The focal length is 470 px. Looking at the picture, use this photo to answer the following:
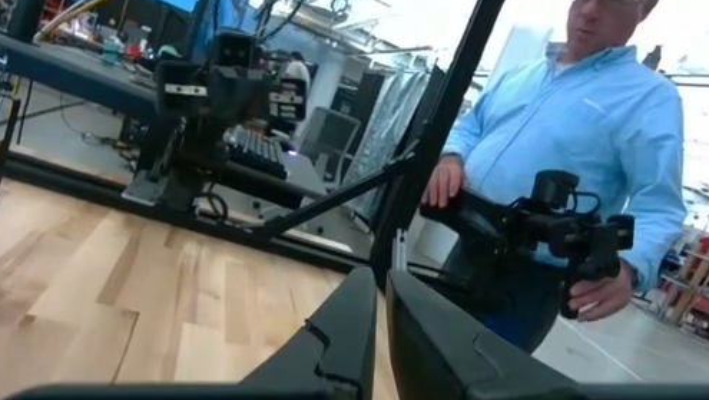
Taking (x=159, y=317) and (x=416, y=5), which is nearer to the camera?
(x=159, y=317)

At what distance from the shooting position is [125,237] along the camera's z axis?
58.2cm

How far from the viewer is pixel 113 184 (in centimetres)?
72.0

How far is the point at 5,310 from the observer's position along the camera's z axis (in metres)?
0.363

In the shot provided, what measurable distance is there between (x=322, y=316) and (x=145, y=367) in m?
0.350

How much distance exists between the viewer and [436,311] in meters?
0.080

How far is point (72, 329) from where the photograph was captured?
0.373 metres

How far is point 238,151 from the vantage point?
3.441 feet

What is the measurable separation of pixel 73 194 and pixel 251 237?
26.6 centimetres

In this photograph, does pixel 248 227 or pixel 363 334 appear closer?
pixel 363 334

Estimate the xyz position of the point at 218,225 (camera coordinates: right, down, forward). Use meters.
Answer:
(-0.215, 0.041, 0.726)

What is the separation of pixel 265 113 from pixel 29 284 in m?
0.311

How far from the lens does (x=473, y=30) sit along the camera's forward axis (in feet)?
2.384

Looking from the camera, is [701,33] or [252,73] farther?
[701,33]

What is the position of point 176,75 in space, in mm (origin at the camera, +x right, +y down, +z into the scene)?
(-204, -143, 527)

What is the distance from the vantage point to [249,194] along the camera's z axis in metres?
1.018

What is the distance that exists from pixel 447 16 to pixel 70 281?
4.678m

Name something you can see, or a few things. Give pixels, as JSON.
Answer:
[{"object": "blue shirt", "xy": [580, 131]}]
